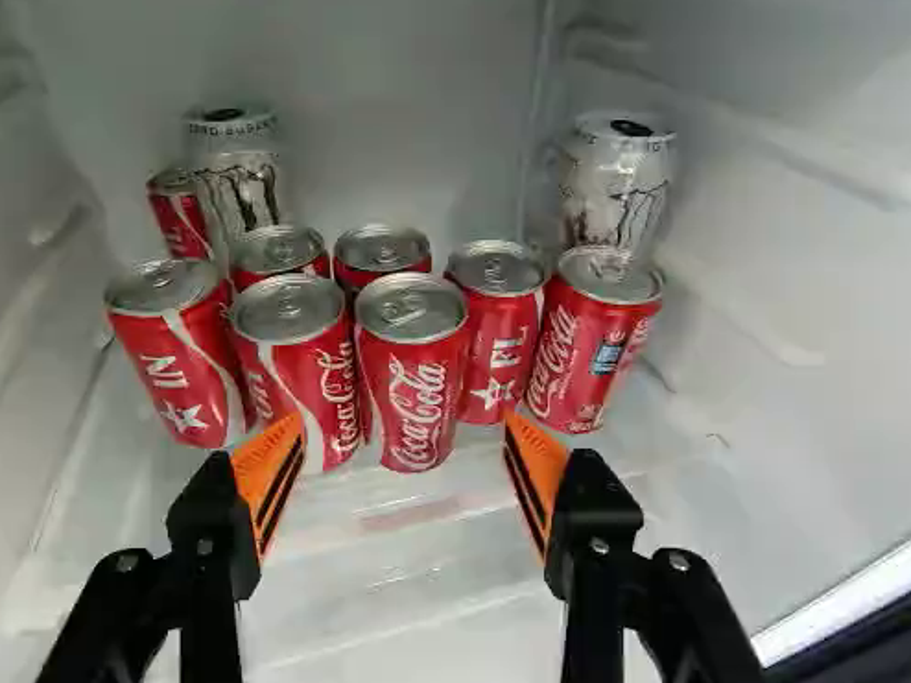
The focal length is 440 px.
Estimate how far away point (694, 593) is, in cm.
10.6
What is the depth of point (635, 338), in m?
0.22
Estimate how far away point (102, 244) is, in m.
0.34
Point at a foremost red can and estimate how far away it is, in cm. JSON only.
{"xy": [166, 307], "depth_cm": 20.6}
